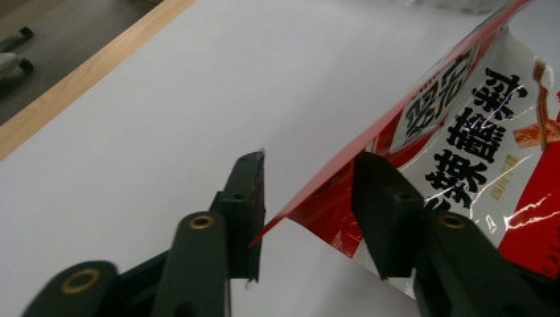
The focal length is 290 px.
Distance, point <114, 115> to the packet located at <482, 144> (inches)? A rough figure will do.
13 in

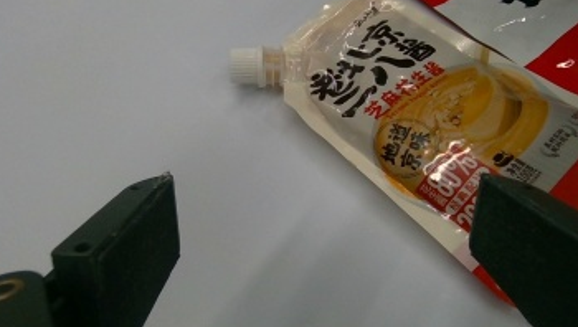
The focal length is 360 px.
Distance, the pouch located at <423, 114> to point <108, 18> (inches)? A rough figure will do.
9 in

